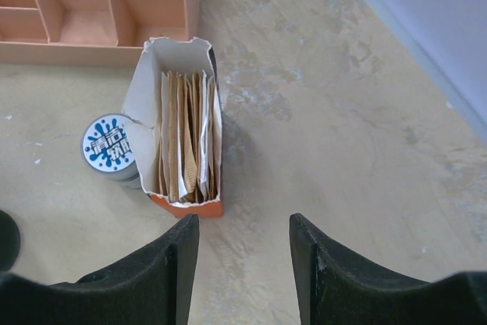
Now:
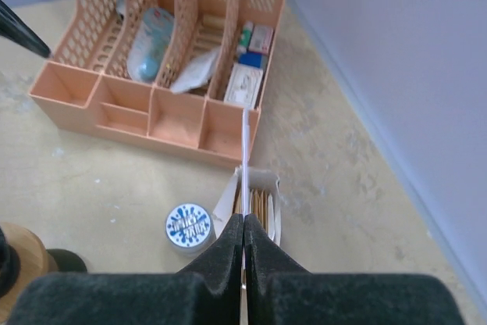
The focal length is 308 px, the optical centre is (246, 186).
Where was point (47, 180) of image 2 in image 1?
out of view
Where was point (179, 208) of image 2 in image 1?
[97, 123]
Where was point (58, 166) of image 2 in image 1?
out of view
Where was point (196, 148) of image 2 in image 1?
[115, 46]
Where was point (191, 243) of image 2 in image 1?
[119, 165]
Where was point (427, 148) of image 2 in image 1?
out of view
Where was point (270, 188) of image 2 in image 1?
[202, 65]
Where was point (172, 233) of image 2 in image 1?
[92, 158]
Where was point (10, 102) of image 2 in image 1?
out of view
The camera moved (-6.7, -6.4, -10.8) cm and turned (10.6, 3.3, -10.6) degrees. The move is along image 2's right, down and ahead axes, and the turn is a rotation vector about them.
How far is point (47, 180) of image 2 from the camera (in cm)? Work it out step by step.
Same point in image 1: out of view, so can't triangulate
Depth by eye ~ 47.6 cm
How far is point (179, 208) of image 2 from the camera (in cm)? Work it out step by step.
Same point in image 1: (97, 123)
Lens distortion: small
With the camera's turn undone = (97, 123) rotated by (-10.6, -3.3, 10.6) degrees = (88, 152)
Disparity in x = 88 - 179 = -91 px
Pixels from centre = 88 - 246 = -158 px
Depth = (focal length * move right - pixels from centre * move ahead) / disparity = (308 * (-6.7) - (-158) * (-10.8)) / (-91) = (-2063.6 - 1706.4) / (-91) = -3770 / (-91) = 41.4 cm
